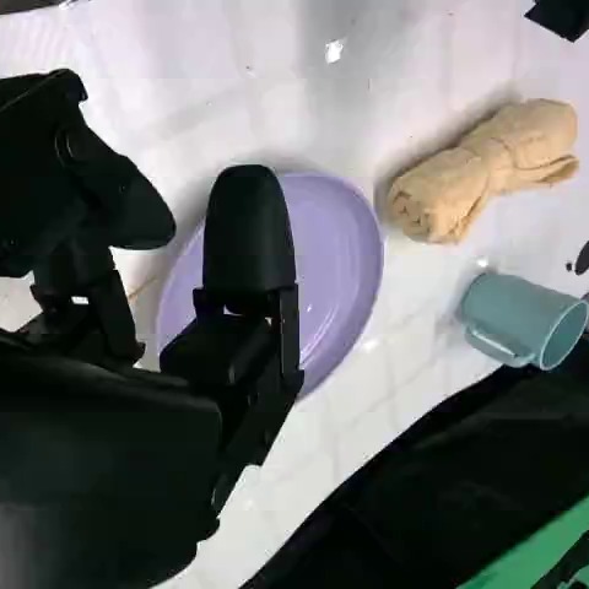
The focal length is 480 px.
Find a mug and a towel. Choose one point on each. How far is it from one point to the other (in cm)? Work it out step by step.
Mug: pixel (518, 322), depth ≈ 44.5 cm
Towel: pixel (518, 150), depth ≈ 35.9 cm
Offset across the image ≈ 14.6 cm
Depth offset = 44.5 - 35.9 = 8.6 cm
Straight-line distance = √(offset across the image² + depth offset²) = √(14.6² + 8.6²) = 16.9 cm
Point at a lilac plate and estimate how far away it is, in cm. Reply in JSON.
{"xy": [339, 246], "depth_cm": 36.4}
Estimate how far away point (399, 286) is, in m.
0.424
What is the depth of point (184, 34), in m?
0.254
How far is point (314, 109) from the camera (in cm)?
30.9
